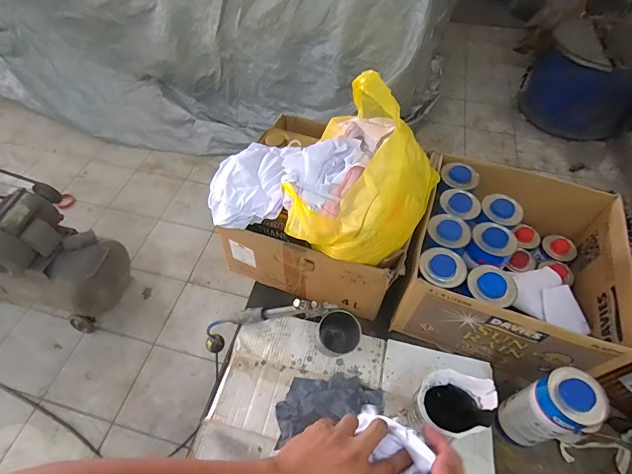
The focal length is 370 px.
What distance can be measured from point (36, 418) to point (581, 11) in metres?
3.32

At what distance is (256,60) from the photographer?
1893mm

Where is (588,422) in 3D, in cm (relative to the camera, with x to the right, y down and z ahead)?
(38.4, 26.2, 54.5)

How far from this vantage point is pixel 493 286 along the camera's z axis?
0.66 metres

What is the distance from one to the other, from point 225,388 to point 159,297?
979 mm

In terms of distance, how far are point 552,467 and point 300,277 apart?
1.881 ft

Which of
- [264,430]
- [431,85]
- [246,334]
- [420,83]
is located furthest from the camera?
[431,85]

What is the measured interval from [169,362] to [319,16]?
1.63 metres

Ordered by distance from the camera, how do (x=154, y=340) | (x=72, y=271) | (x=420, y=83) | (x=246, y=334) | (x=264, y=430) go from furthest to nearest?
(x=420, y=83) > (x=154, y=340) > (x=72, y=271) > (x=246, y=334) > (x=264, y=430)

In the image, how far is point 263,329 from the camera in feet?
2.65

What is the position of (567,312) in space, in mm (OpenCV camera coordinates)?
(483, 145, 739)

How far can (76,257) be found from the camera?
48.69 inches

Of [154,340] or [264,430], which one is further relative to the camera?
[154,340]

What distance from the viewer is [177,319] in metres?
1.52

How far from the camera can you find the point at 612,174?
2132 millimetres

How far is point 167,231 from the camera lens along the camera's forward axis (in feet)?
5.83

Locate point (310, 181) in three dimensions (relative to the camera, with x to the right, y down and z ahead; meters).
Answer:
(-0.011, -0.095, 0.628)

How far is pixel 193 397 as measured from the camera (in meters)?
1.37

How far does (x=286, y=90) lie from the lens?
6.567ft

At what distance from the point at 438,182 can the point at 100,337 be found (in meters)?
1.40

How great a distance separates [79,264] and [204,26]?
130.3 centimetres
